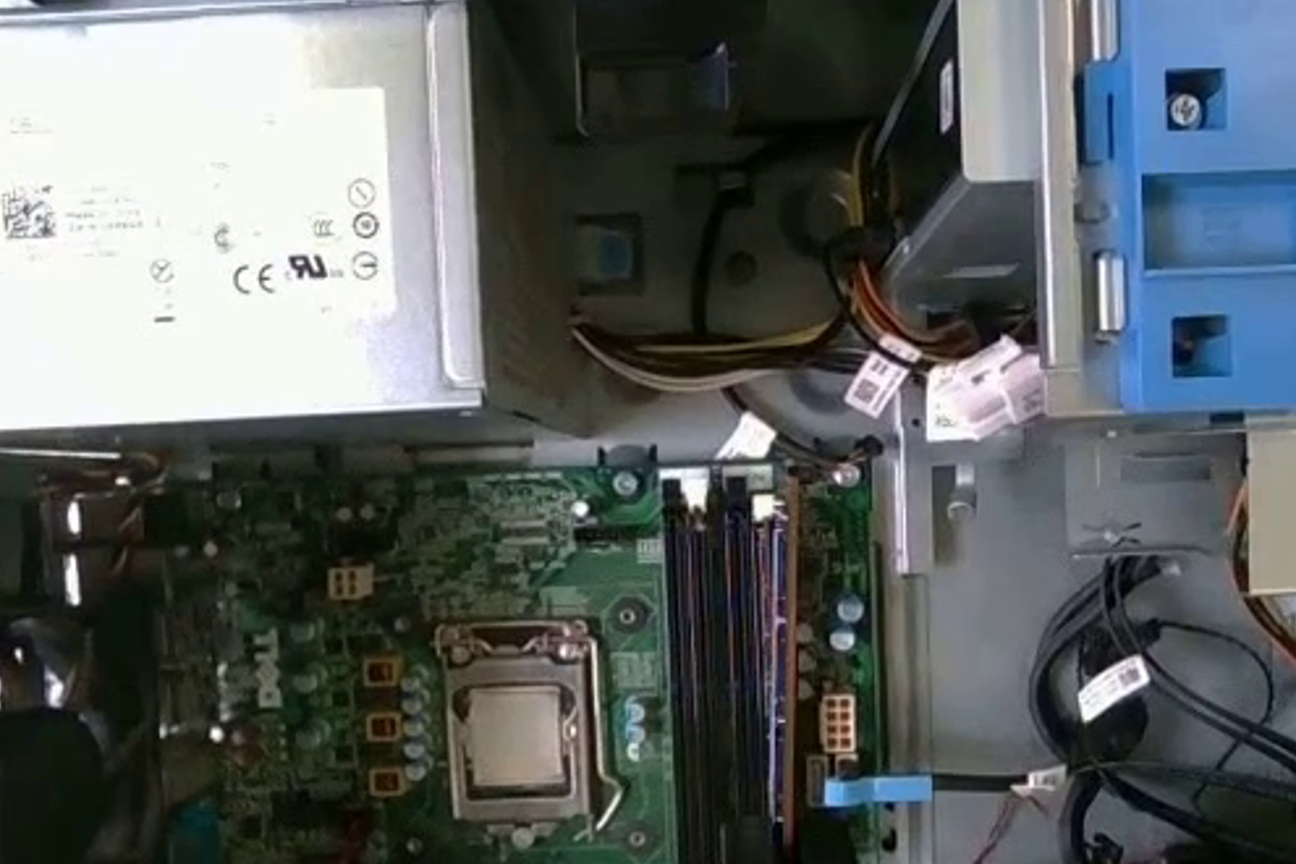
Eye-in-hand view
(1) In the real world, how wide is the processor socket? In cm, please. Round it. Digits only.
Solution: 5
